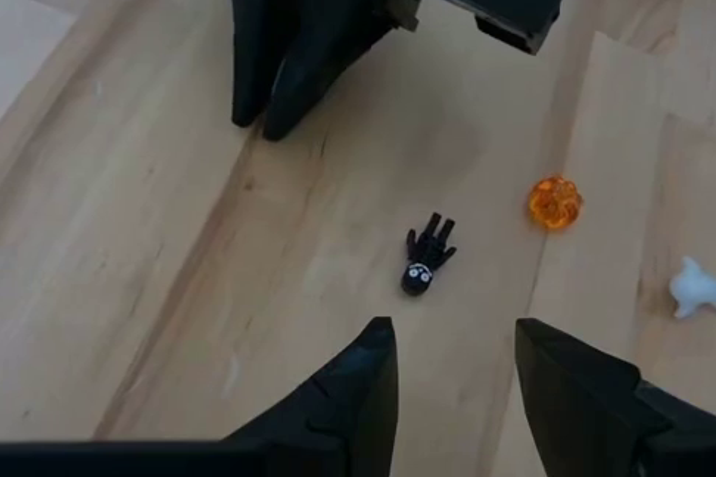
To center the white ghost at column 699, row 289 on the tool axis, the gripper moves 114 mm to the right and 31 mm down.
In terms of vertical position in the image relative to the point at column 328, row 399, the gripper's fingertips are further up.
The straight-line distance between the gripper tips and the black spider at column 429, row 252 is 91 mm.
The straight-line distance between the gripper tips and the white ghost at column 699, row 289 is 154 mm.
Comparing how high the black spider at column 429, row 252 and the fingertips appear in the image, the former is higher.
